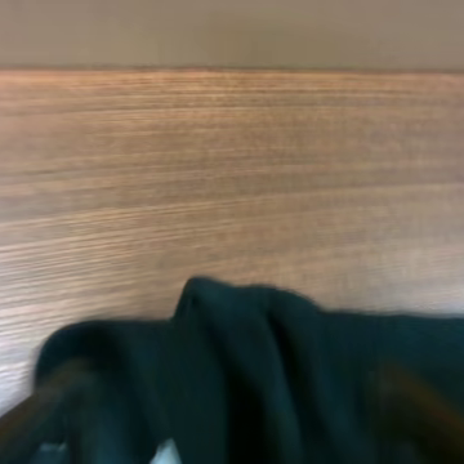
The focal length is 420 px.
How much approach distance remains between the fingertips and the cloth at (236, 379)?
~8.3 cm

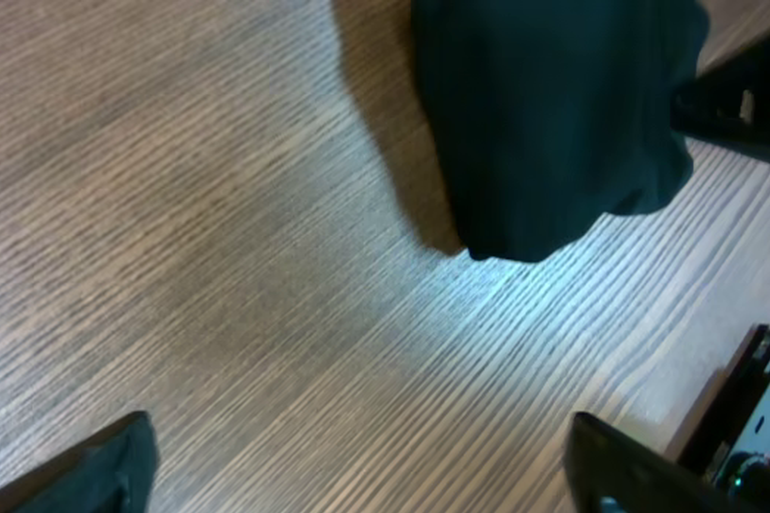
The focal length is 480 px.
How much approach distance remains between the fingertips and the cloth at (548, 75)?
~17.5 cm

